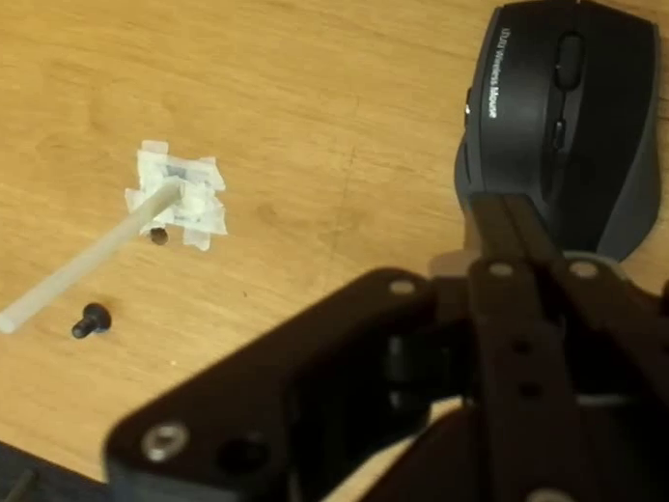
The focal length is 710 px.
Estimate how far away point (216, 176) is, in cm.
30.7
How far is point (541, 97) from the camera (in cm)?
22.8
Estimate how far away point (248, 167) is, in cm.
30.2
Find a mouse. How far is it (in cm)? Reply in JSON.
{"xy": [567, 118], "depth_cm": 22.8}
